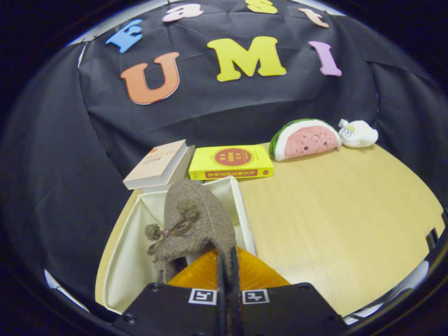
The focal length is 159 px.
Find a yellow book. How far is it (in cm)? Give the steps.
Location: (231, 161)
Edges: (191, 164), (271, 160)
Size in the image = √((271 - 191)² + (164 - 160)²) = 80 px
True size ≈ 26.2 cm
Distance = focal length × true size / size in the image = 159 × 26.2 / 80 = 52.1 cm
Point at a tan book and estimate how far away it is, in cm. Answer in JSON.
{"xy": [158, 164], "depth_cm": 47.4}
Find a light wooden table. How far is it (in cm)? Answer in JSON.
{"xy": [337, 215], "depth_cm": 31.4}
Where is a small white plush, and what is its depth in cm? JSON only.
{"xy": [357, 133], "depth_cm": 49.4}
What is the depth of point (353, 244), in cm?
23.2
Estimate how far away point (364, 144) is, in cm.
49.2
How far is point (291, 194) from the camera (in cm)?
41.3
